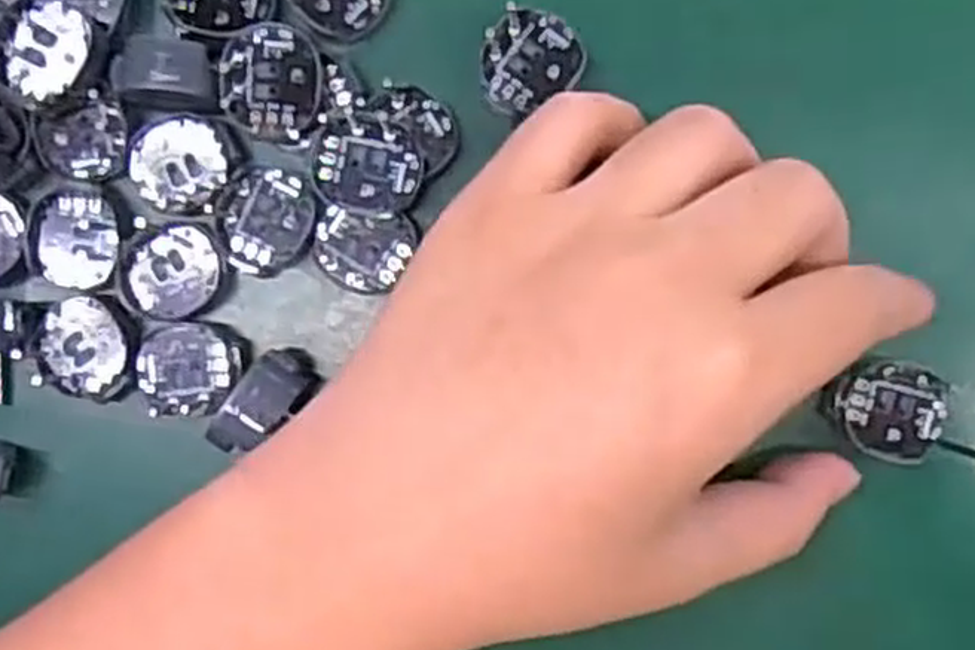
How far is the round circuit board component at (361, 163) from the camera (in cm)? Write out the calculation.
Edge pixels: (310, 167), (426, 167)
Actual size ≈ 2.9 cm
Size in pixels = 426 - 310 = 116 px
Focal length ≈ 1110 px
Depth = focal length × actual size / size in pixels = 1110 × 2.9 / 116 = 27.8 cm
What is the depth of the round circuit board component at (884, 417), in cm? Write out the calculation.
Edge pixels: (820, 410), (949, 410)
Actual size ≈ 3.3 cm
Size in pixels = 949 - 820 = 129 px
Depth = focal length × actual size / size in pixels = 1110 × 3.3 / 129 = 28.4 cm
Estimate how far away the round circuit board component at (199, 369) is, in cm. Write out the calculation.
Edge pixels: (134, 361), (249, 361)
Actual size ≈ 3.1 cm
Size in pixels = 249 - 134 = 115 px
Depth = focal length × actual size / size in pixels = 1110 × 3.1 / 115 = 29.9 cm
